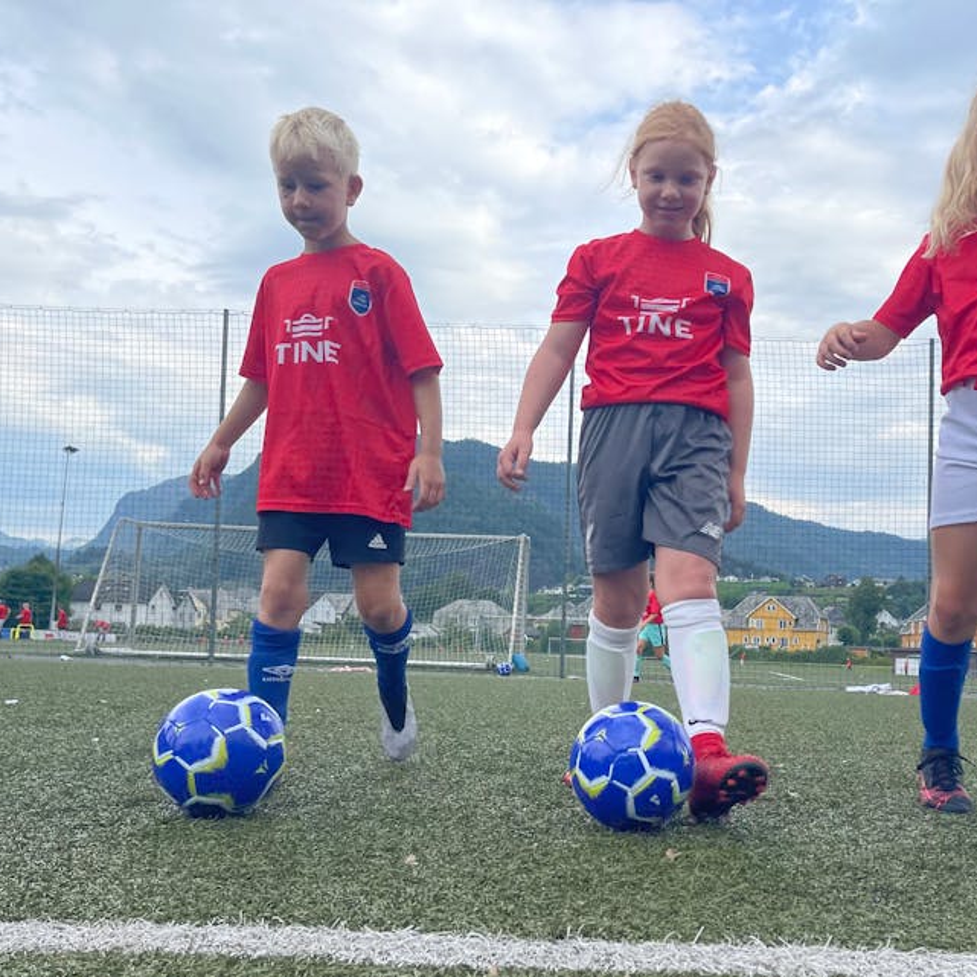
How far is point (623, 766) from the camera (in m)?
2.30
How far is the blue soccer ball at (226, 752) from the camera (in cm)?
242.0
